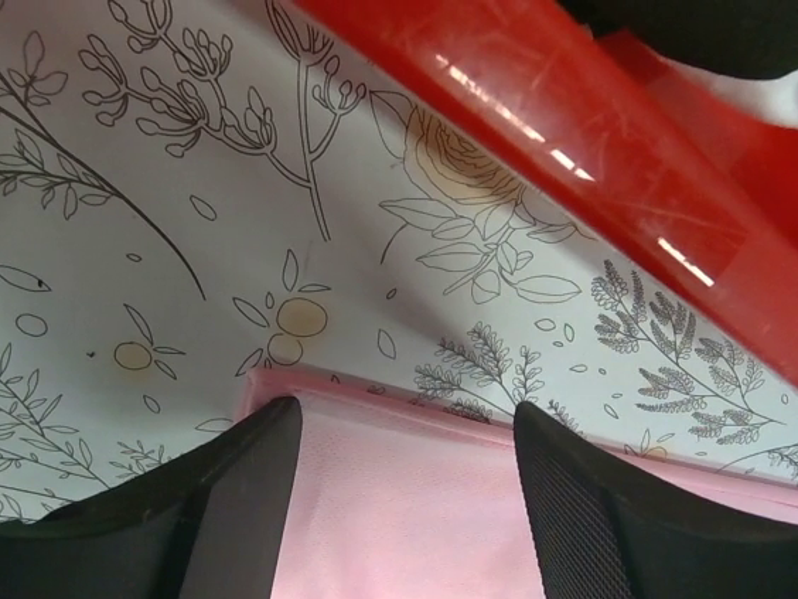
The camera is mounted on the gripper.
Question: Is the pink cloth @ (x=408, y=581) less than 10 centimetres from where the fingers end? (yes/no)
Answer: yes

